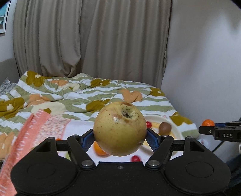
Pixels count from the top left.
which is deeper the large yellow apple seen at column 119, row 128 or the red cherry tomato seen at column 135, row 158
Measured from the camera, the farther of the large yellow apple seen at column 119, row 128 and the red cherry tomato seen at column 135, row 158 is the red cherry tomato.
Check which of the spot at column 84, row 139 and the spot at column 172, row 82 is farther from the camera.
Between the spot at column 84, row 139 and the spot at column 172, row 82, the one lying at greater depth is the spot at column 172, row 82.
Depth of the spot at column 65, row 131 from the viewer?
Measured from the camera, the spot at column 65, row 131 is 38.1 cm away.
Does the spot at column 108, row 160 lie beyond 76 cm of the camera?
no
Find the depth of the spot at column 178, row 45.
The spot at column 178, row 45 sits 101.8 cm from the camera.
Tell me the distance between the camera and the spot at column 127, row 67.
The range from the camera to the spot at column 127, row 67 is 145.0 cm.
